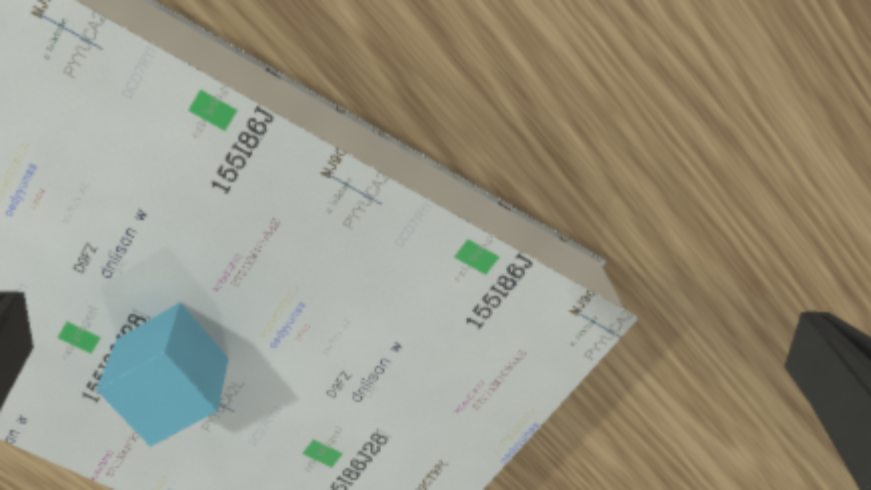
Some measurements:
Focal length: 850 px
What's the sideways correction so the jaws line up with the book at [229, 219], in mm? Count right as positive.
-43

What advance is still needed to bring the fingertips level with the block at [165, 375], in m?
0.088

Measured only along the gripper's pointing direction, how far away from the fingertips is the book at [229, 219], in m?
0.114

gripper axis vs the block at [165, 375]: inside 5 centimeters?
No

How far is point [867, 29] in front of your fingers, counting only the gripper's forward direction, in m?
0.152

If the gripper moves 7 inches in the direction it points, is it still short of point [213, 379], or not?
No

